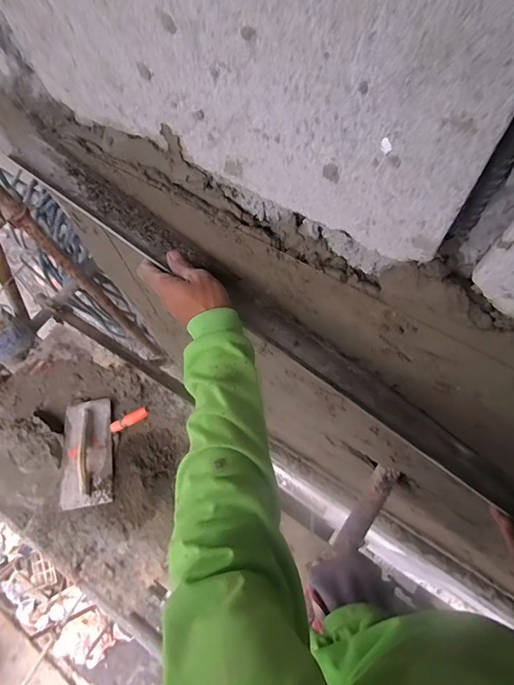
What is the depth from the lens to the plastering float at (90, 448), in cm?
128.1
